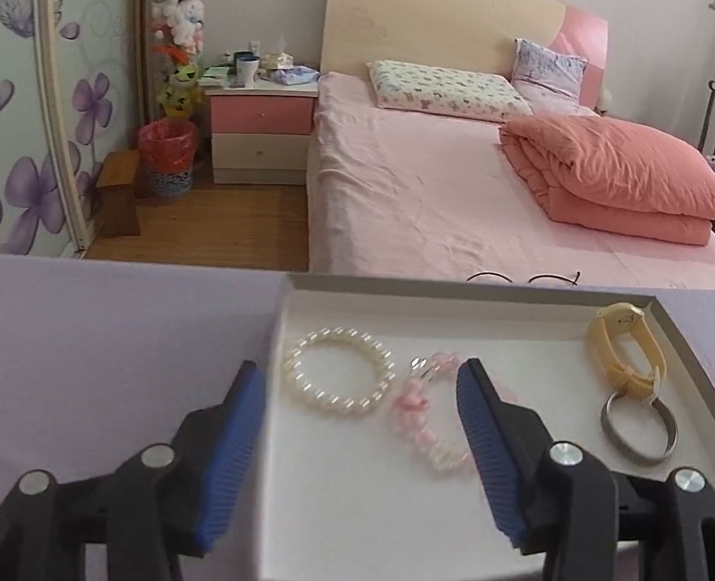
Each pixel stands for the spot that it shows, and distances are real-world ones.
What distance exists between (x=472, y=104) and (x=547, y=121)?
0.462 m

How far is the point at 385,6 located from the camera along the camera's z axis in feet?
5.504

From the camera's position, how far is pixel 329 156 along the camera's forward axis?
1.274m

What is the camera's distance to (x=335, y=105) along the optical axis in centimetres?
155.0

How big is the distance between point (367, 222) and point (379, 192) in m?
0.157

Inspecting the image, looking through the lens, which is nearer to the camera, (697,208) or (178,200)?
(697,208)

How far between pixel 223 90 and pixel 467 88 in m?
1.003

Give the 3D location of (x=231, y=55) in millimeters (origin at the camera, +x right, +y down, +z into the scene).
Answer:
(-598, -1094, 1800)

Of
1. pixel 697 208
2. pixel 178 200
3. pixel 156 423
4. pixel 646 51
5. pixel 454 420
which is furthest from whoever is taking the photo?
pixel 646 51

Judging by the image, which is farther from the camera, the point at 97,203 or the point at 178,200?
the point at 178,200

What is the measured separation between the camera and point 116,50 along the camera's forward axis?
4.719ft

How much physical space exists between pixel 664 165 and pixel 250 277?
122.5 centimetres

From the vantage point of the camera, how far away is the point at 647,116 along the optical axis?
2168 millimetres

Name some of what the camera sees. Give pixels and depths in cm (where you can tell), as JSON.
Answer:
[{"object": "yellow watch", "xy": [626, 346], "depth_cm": 33.0}, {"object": "grey bangle", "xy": [641, 451]}, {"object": "white tray", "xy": [508, 525], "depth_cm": 7.2}, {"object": "pink bead bracelet", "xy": [421, 426]}, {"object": "pearl bracelet", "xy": [335, 332]}]

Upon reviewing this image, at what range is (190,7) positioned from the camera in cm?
148.8

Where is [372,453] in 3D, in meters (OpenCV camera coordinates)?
(0.009, 0.094, 0.242)

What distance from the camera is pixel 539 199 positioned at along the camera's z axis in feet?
3.869

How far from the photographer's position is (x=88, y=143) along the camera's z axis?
4.497 feet
